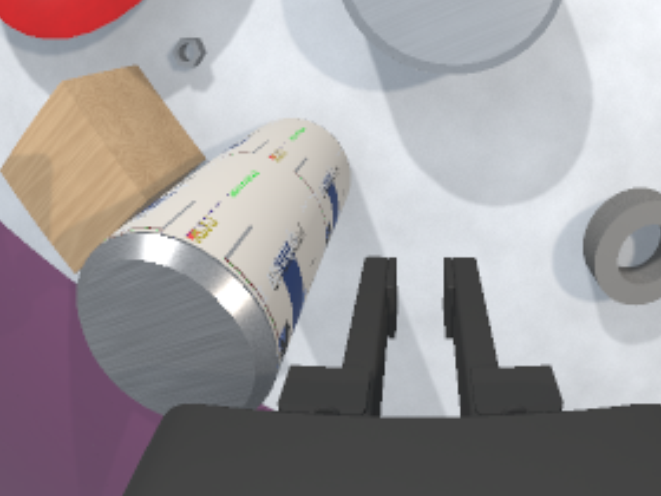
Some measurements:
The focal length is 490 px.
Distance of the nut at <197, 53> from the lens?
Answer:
~20.3 cm
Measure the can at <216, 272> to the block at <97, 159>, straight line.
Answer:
~10.9 cm
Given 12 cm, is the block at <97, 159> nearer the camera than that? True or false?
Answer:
False
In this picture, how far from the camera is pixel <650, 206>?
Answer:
~18.4 cm
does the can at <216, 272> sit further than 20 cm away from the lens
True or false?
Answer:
False
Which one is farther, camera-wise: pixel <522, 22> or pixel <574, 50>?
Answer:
Pixel <574, 50>
